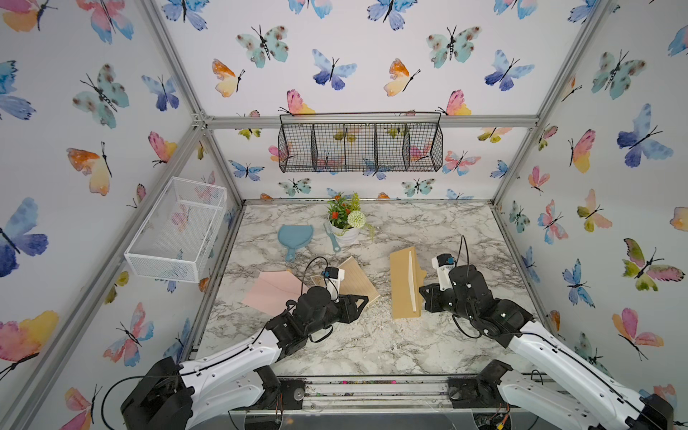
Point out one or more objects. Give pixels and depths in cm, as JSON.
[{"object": "white pot with flowers", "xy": [345, 218], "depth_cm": 96.9}, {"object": "aluminium front rail", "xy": [417, 393], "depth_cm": 76.6}]
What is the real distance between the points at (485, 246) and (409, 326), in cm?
47.2
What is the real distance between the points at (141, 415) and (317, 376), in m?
0.451
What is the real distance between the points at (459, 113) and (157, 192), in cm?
97.5
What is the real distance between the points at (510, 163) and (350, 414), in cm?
107.9
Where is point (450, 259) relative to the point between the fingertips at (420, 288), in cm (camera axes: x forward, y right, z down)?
-9.2, 5.6, -9.6
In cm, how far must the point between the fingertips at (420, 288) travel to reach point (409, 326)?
17.5
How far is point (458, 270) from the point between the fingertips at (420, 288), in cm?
19.5
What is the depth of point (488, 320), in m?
0.542
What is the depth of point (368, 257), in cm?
105.2
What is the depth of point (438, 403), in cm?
74.2
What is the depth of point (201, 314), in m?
0.956
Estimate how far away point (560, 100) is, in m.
0.878
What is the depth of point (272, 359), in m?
0.560
